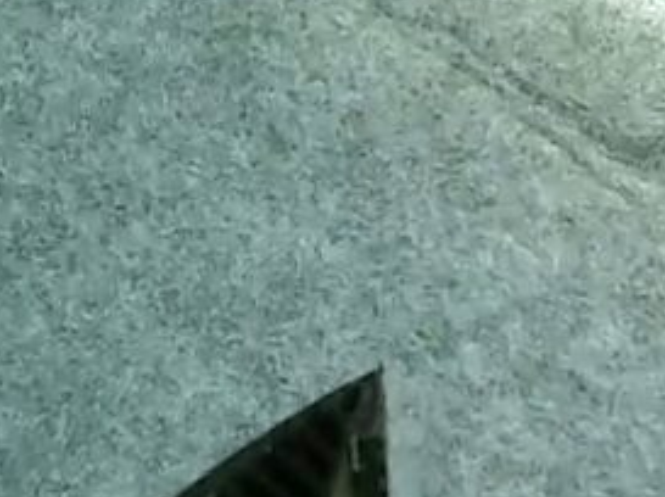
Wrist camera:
How much distance separates the camera from the surface at [593, 8]?
roughly 225 millimetres

How much distance separates the camera from the surface at [400, 10]?
roughly 230 millimetres

How much distance separates the camera from the surface at [429, 244]?
roughly 223 millimetres

How much distance separates the camera from the surface at [403, 317]?
roughly 221 millimetres

How much distance separates the camera from the surface at [62, 198]?
roughly 231 millimetres

How much distance separates the camera from the surface at [191, 230]?
roughly 228 millimetres

depth from camera for the surface at [325, 449]
roughly 122 millimetres

What's the length of the vector from the surface at [429, 244] to the surface at [62, 198]?
roughly 75 millimetres

